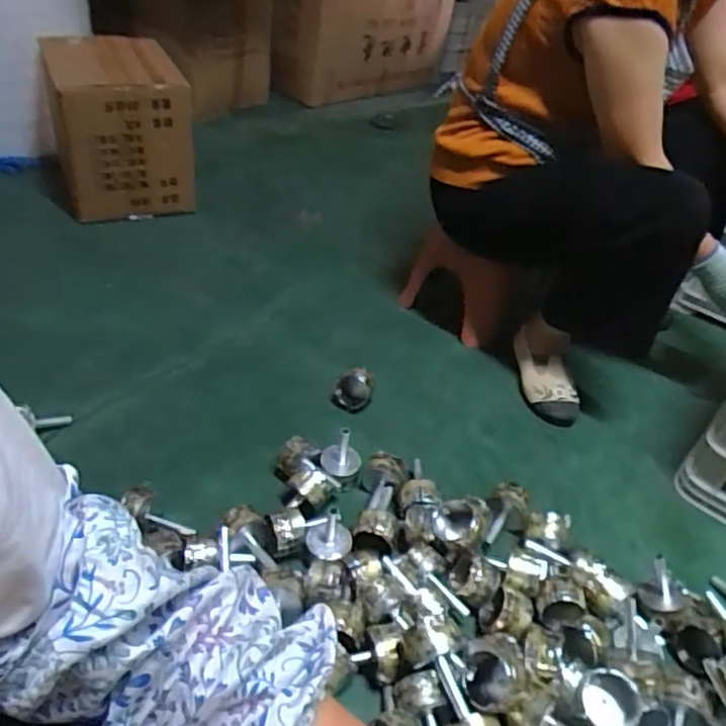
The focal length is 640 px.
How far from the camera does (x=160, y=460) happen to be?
3.337ft

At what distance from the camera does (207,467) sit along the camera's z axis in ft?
3.308

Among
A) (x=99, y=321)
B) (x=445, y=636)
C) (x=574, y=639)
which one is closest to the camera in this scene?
(x=445, y=636)

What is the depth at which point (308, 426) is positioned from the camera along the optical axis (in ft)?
3.588

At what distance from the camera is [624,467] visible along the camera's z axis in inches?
43.86

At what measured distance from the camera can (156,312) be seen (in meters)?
1.330

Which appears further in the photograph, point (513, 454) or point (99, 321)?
point (99, 321)

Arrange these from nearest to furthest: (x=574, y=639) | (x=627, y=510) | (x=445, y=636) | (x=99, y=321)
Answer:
1. (x=445, y=636)
2. (x=574, y=639)
3. (x=627, y=510)
4. (x=99, y=321)

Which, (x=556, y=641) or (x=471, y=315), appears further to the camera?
(x=471, y=315)

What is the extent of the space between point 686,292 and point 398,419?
84.2cm

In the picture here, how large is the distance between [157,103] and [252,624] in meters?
1.362

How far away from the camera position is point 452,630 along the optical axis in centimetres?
72.3

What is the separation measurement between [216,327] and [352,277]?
0.369 meters

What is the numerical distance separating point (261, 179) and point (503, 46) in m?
0.950

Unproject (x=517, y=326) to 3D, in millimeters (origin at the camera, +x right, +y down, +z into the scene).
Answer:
(301, -72, 1242)

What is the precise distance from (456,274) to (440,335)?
137 mm

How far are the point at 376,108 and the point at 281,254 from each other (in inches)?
46.39

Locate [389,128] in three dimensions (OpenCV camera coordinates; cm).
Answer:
(9.9, -86.6, 235.4)

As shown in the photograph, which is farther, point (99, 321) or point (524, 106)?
point (99, 321)

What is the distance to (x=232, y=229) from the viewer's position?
167.5 cm

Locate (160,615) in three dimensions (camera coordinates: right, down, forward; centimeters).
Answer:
(-11.2, 13.9, 35.1)

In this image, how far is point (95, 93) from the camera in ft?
4.622

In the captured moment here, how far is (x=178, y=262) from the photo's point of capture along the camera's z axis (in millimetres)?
1513
